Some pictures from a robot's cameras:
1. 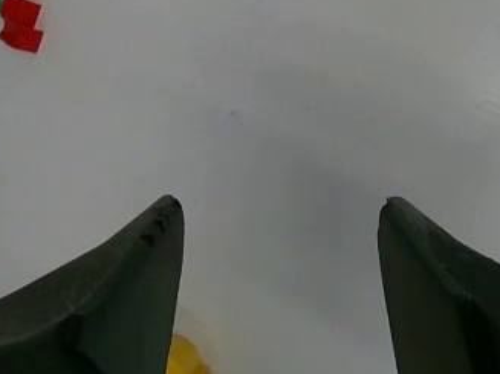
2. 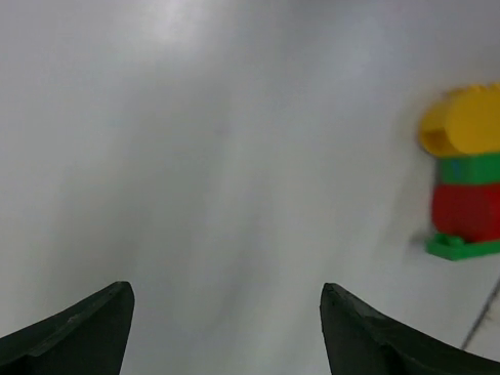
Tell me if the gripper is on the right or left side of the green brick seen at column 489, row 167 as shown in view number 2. left
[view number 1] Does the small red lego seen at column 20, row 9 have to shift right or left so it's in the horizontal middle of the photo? right
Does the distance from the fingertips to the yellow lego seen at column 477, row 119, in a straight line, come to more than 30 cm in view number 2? no
